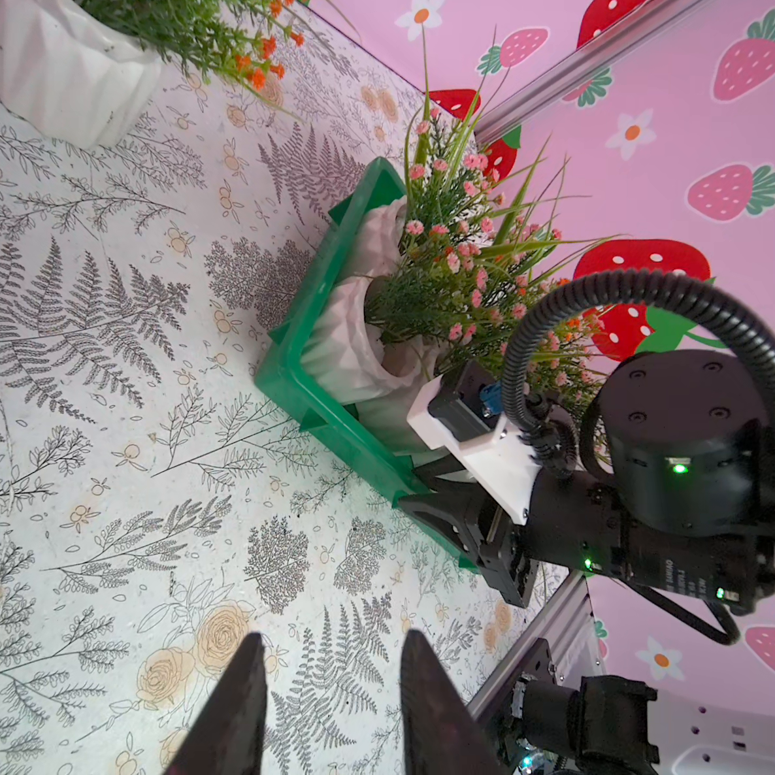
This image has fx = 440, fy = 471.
1. Suppose the potted gypsophila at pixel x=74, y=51 stays put and the gripper edges right from the camera's view. Does the gap between them shrink?
No.
2. Which of the gripper's sides, left or right, faces the potted gypsophila from the wrist camera's view?
Left.
